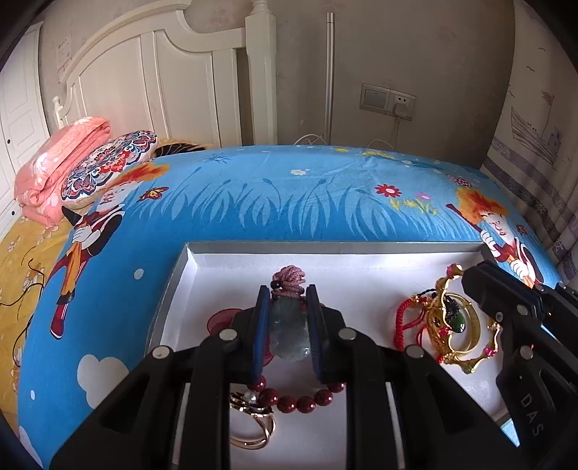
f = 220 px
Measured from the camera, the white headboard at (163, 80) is 56.2 centimeters away.
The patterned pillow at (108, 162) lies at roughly 42.5 centimeters from the camera.
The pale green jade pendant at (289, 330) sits 11.2 centimeters from the camera.
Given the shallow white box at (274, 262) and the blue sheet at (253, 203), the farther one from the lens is the blue sheet.
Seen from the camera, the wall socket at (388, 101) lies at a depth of 54.0 centimeters.
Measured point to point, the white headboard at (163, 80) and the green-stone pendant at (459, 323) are 97.6 centimeters apart.
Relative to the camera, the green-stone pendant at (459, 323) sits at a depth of 13.1 centimeters.
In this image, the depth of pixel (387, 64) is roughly 45.8 centimeters.
